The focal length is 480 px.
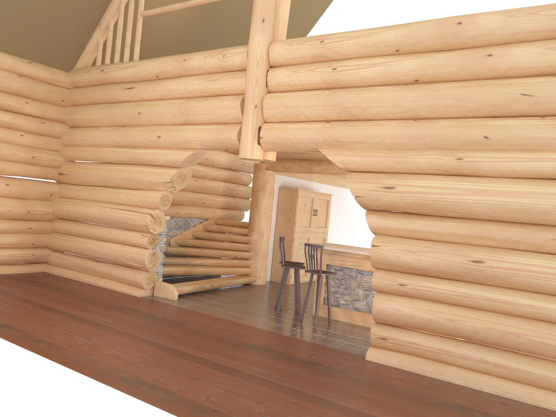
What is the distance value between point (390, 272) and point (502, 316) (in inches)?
55.6

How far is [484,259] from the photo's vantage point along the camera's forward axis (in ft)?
18.4

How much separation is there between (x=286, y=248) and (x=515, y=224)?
7.01m

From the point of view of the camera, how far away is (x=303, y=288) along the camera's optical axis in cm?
1167

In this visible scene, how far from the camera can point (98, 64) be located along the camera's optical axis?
10.3 metres

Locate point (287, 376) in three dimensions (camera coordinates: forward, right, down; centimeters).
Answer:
(535, 11, 187)

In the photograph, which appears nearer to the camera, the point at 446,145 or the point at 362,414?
the point at 362,414

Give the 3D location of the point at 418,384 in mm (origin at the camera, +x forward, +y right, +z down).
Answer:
(5497, 1608, 2011)

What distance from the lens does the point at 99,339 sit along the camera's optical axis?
6.04 metres

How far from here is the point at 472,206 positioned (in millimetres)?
5707

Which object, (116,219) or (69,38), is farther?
(69,38)

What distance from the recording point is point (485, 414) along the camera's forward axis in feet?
15.8

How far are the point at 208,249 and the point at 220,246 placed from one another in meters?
0.34

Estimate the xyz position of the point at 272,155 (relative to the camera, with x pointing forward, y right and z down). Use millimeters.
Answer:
(7967, -94, -876)

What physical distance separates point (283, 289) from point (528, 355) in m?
4.15

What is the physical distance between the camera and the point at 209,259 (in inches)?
431

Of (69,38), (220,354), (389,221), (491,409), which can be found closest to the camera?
(491,409)

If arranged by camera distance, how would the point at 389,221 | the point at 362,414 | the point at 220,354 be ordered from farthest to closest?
the point at 389,221
the point at 220,354
the point at 362,414

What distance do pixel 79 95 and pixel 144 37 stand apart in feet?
6.79

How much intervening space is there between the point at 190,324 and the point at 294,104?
3644 millimetres

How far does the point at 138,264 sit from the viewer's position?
8925 millimetres

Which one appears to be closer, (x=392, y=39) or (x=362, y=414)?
(x=362, y=414)

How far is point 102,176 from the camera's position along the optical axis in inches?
382
